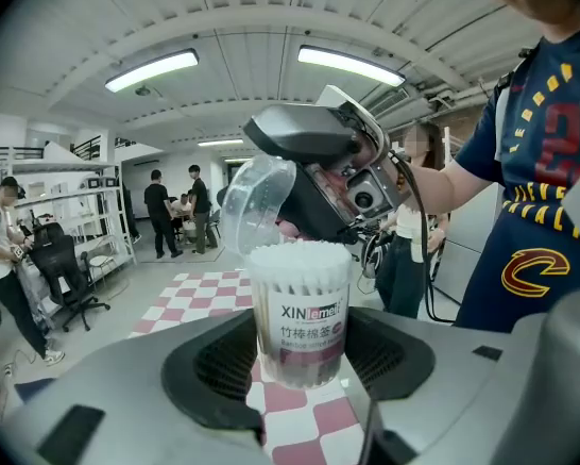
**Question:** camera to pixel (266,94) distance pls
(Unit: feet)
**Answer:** 7.8 ft.

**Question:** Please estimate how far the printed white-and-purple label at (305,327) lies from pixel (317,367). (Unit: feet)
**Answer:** 0.1 ft.

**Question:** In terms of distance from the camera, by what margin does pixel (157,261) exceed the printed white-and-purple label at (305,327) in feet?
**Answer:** 8.5 ft.

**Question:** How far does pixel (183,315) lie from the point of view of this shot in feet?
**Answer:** 1.5 ft.

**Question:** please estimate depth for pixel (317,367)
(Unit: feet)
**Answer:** 0.2 ft.

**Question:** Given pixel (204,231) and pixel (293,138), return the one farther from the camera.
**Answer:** Pixel (204,231).

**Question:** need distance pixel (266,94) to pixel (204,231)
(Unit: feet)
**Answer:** 9.3 ft.

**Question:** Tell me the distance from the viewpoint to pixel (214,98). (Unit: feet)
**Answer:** 7.6 ft.

